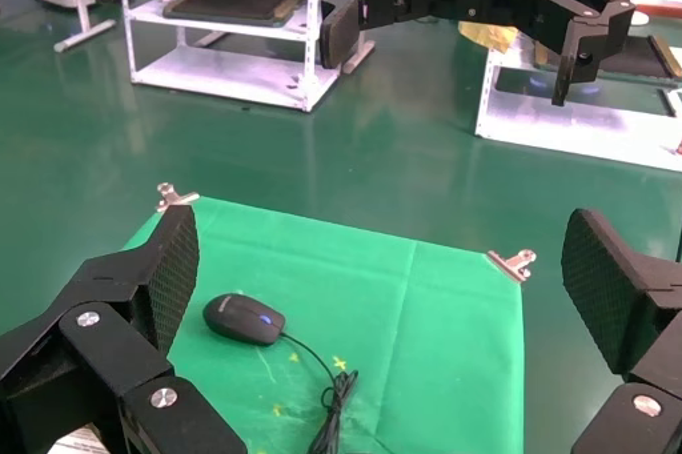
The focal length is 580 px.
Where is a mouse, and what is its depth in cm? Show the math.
Pixel: (243, 321)
Endpoints: (206, 306), (282, 331)
Apparent size = √((282 - 206)² + (331 - 306)²) = 80 px
Real size ≈ 10.0 cm
Depth = focal length · real size / apparent size = 580 · 10.0 / 80 = 72.5 cm
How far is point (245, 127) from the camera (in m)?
2.494
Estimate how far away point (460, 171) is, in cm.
228.0
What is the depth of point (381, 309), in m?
0.784
